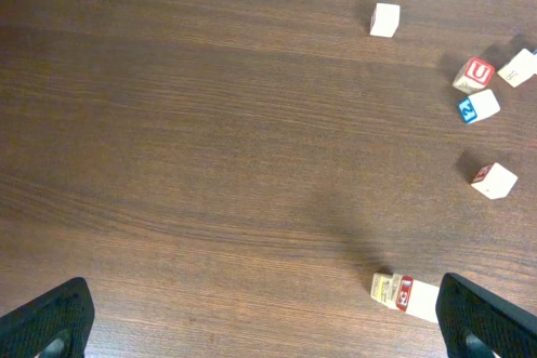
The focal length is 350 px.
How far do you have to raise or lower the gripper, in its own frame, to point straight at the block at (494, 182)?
12.4cm down
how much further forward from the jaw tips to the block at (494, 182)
29.8cm
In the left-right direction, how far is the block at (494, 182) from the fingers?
27.0cm to the right
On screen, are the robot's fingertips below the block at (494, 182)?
yes
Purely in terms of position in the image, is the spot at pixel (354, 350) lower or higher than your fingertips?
lower
